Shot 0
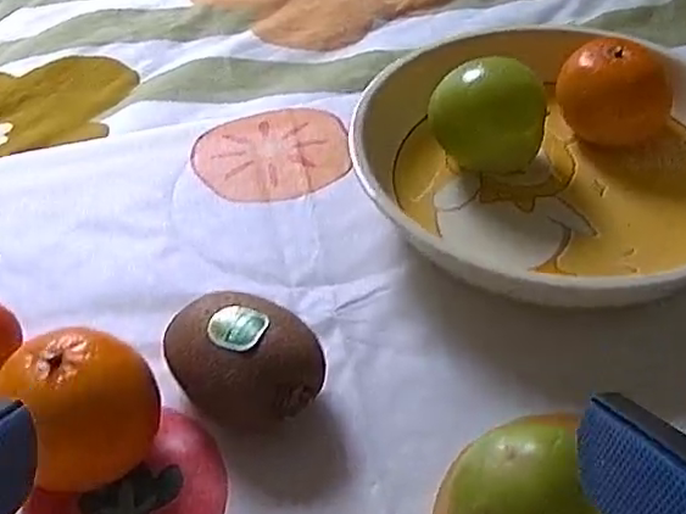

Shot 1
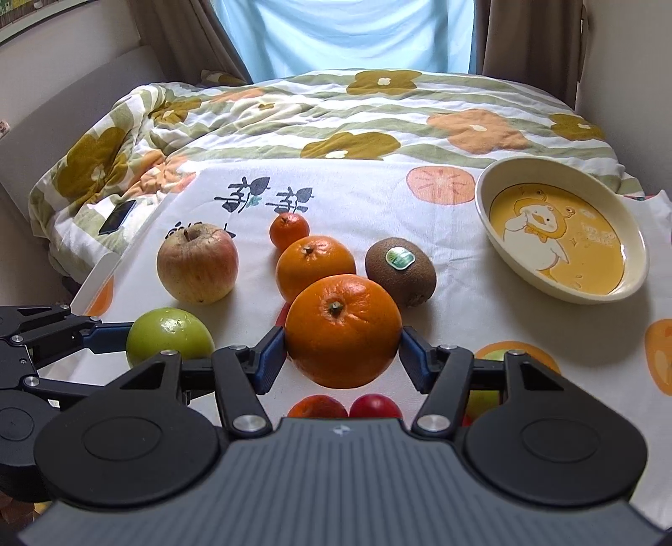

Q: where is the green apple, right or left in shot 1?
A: left
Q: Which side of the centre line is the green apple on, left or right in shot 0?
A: right
